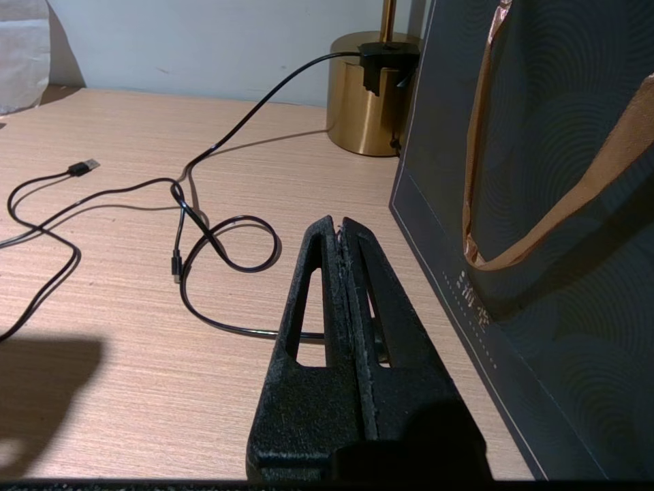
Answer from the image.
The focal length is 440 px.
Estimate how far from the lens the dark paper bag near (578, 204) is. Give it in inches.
Somewhere near 6.8 in.
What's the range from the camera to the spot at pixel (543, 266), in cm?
The depth is 24.5 cm.
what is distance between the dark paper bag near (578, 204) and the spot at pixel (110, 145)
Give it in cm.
Best guess: 50.3 cm.
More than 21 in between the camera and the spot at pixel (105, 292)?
No
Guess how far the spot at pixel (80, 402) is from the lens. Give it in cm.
It's about 28.8 cm away.
